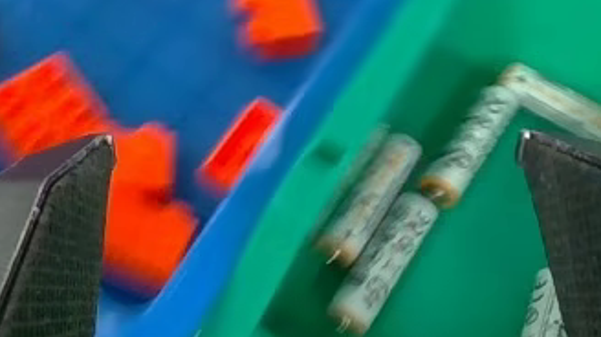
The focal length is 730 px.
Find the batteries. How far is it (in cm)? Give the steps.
Pixel: (400, 218)
Endpoints: (341, 327), (423, 197)
Size in the image = sqrt((423 - 341)^2 + (327 - 197)^2) = 154 px
Actual size: about 5.0 cm
Depth = focal length * actual size / size in the image = 730 * 5.0 / 154 = 23.7 cm
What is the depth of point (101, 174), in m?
0.096
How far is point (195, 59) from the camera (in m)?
0.265
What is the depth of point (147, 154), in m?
0.228
